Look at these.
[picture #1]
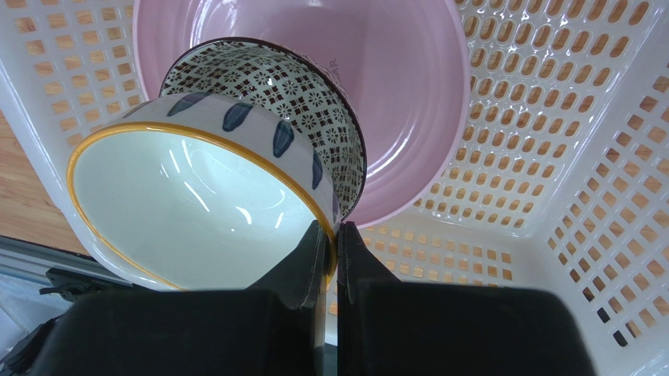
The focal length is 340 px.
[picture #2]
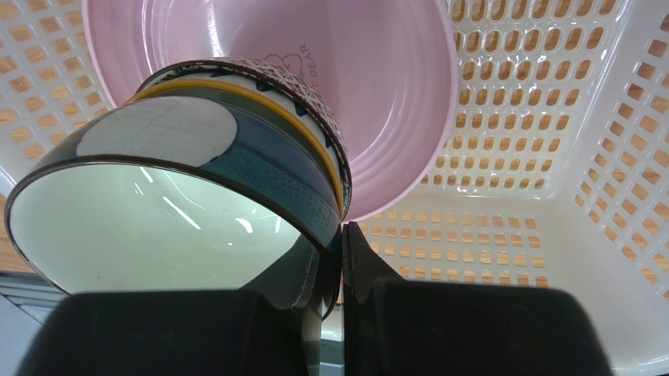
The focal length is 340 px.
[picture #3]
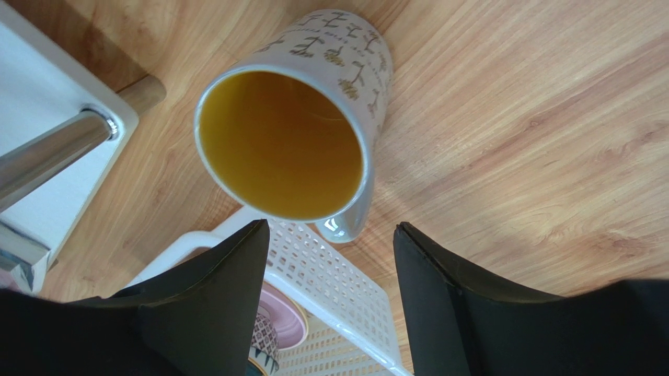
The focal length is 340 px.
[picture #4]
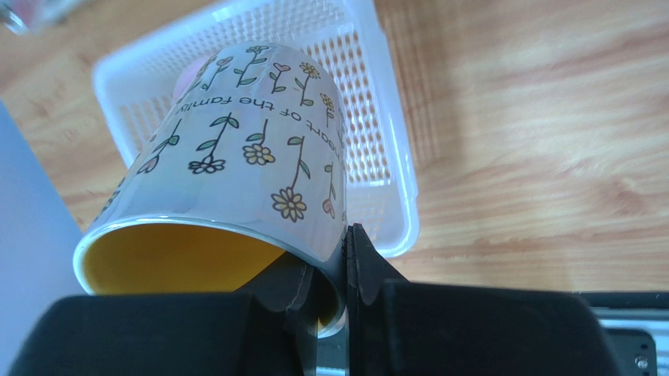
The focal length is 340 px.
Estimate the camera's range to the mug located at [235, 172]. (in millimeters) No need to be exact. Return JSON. {"estimate_mm": 98}
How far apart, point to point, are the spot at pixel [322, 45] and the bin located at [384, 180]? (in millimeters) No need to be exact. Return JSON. {"estimate_mm": 172}
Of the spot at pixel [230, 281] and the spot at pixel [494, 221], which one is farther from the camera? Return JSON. {"estimate": "spot at pixel [494, 221]"}
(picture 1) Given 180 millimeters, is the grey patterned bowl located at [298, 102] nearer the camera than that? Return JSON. {"estimate": true}
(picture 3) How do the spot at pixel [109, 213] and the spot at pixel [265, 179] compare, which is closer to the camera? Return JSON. {"estimate": "spot at pixel [265, 179]"}
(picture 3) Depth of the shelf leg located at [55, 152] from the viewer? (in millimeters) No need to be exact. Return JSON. {"estimate_mm": 213}
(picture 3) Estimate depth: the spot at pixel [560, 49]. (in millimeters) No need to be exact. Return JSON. {"estimate_mm": 207}
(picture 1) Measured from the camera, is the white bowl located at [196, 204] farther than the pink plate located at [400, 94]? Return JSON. {"estimate": false}
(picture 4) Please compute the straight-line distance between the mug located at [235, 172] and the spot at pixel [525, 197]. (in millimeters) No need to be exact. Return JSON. {"estimate_mm": 357}
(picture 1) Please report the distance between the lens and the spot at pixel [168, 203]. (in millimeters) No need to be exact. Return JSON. {"estimate_mm": 163}
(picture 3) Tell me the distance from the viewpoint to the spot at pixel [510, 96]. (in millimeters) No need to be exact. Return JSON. {"estimate_mm": 231}
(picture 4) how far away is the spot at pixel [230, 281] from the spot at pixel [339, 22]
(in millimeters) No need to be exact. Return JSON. {"estimate_mm": 299}
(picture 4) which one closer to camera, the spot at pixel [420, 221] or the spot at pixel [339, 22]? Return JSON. {"estimate": "spot at pixel [339, 22]"}
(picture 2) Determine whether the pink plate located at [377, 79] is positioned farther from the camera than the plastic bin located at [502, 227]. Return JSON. {"estimate": false}
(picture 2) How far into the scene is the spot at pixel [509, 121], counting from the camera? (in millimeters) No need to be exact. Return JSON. {"estimate_mm": 204}
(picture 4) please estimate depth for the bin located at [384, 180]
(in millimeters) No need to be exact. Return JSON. {"estimate_mm": 412}
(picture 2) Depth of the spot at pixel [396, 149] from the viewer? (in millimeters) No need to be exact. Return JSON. {"estimate_mm": 216}
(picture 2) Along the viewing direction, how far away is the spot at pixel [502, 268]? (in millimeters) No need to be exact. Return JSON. {"estimate_mm": 215}
